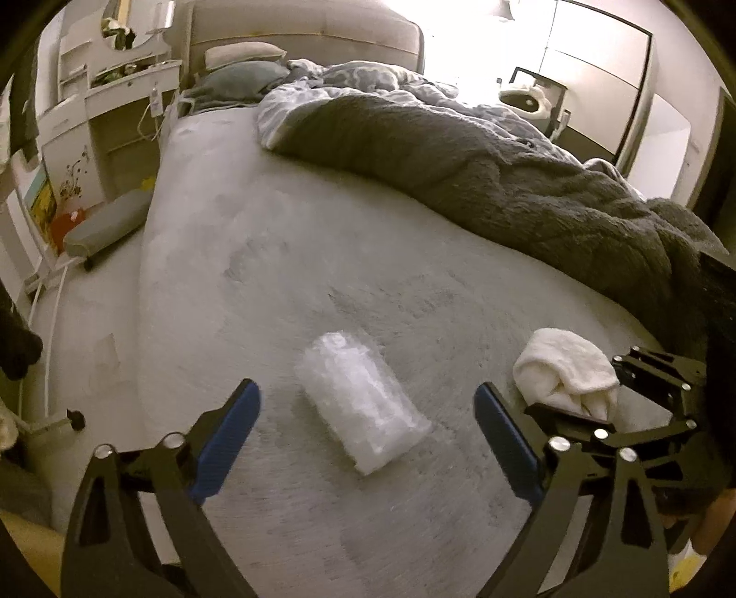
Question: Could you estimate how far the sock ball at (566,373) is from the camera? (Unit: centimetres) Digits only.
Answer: 12.4

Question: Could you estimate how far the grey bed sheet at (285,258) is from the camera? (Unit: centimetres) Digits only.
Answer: 20.4

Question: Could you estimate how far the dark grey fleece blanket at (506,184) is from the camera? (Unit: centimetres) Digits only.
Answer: 26.4

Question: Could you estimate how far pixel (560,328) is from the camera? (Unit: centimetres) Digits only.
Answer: 19.3

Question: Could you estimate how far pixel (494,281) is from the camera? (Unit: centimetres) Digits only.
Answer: 21.8

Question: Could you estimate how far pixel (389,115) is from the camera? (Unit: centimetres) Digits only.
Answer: 25.1

